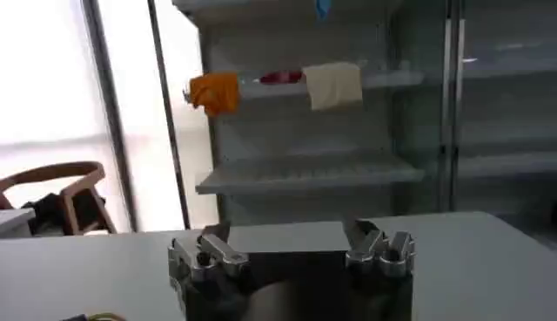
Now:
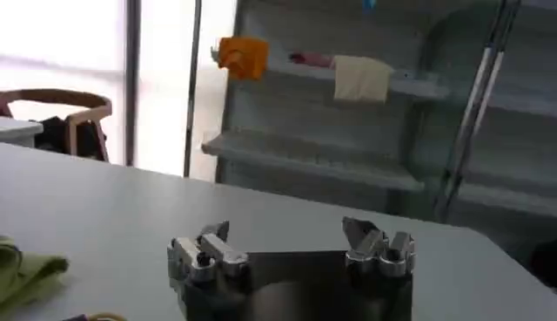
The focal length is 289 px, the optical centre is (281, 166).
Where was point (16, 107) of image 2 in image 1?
[13, 193]
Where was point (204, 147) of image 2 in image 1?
[199, 188]
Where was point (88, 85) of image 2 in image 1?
[77, 154]
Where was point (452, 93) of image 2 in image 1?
[426, 76]
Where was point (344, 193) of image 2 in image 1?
[348, 197]
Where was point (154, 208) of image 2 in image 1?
[151, 272]
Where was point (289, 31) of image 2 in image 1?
[255, 56]
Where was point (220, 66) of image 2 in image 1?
[195, 106]
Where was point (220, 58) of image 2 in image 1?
[193, 99]
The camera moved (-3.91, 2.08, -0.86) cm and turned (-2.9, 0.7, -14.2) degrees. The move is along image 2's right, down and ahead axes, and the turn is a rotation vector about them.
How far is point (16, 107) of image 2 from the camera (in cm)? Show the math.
In image 1: (13, 193)
Lens distortion: small
Without the rotation = (13, 193) rotated by (2.9, -0.7, 14.2) degrees = (9, 111)
Parallax in x = 9 - 16 = -7 px, too small to triangulate
Depth: about 183.1 cm
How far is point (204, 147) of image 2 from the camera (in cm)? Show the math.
In image 1: (199, 188)
Lens distortion: small
Without the rotation = (199, 188) rotated by (2.9, -0.7, 14.2) degrees = (194, 152)
Parallax in x = 194 - 204 = -10 px
Pixels from centre = 194 - 281 = -87 px
Depth = (focal length * move right - pixels from centre * move ahead) / parallax = (289 * (-3.91) - (-87) * (-0.86)) / (-10) = (-1129.99 - 74.82) / (-10) = -1204.81 / (-10) = 120.5 cm
